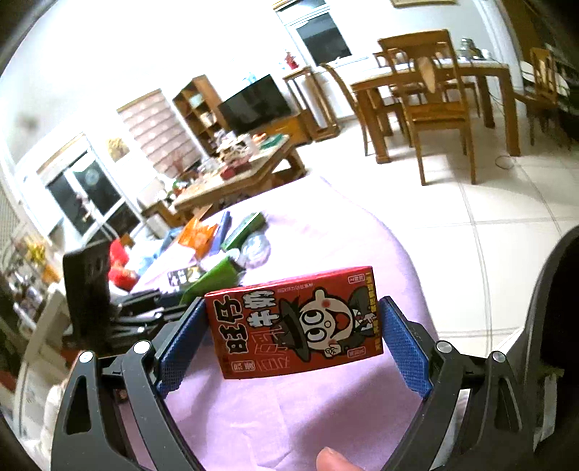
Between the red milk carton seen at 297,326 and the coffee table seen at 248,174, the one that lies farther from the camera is the coffee table.
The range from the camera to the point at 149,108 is 3.1 metres.
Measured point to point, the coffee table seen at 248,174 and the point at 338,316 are 1.8 metres apart.
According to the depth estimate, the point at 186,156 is 3.8 metres from the camera.
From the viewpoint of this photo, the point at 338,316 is 0.1 metres away.
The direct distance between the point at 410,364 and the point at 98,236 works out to 4.0 metres.
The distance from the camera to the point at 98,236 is 2.6 metres.
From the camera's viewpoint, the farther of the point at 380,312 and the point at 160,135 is the point at 160,135.
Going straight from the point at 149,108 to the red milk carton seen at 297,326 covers 4.8 metres.
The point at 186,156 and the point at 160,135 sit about 0.7 metres from each other.
